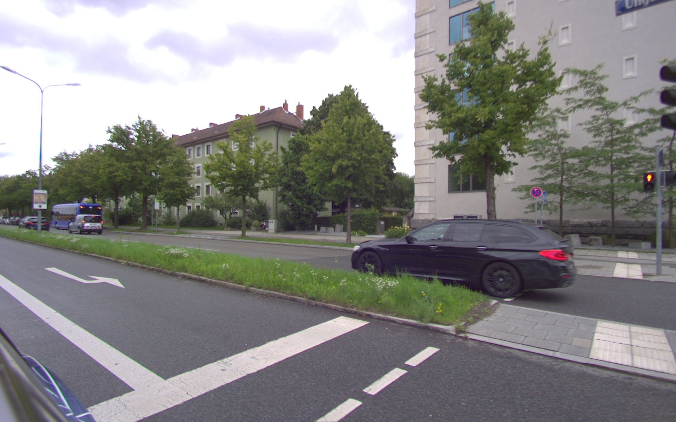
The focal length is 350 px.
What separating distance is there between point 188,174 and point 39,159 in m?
12.2

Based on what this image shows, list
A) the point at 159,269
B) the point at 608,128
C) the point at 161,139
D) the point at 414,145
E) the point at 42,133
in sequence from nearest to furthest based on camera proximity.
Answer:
1. the point at 159,269
2. the point at 608,128
3. the point at 42,133
4. the point at 414,145
5. the point at 161,139

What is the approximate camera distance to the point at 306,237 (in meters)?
28.0

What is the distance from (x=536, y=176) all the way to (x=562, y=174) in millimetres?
4047

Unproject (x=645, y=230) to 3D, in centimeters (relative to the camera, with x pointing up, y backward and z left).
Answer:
(-115, -1957, -1745)

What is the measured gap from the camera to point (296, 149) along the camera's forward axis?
31.2 meters

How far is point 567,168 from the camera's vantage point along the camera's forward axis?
20196 millimetres

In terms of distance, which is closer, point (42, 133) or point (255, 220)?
point (42, 133)

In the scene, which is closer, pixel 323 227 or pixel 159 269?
pixel 159 269

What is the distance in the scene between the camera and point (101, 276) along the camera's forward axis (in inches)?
359

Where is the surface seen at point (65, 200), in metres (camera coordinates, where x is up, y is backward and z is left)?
(1.34, -52.36, 39.87)

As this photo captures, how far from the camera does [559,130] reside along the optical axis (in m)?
22.5

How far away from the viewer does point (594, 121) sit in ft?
70.0

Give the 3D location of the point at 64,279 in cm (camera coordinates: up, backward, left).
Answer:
(-169, -877, 670)

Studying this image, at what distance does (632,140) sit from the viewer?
18845mm

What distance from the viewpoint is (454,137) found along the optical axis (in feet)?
50.9

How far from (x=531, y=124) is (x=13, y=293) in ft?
54.0

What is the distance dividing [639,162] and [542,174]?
5.31 m

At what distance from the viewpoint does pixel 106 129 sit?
36.1m

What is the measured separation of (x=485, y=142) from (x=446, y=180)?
13404mm

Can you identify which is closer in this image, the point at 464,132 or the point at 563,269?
the point at 563,269

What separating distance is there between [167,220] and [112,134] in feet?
65.9

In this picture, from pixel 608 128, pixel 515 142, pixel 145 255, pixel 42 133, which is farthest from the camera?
pixel 42 133
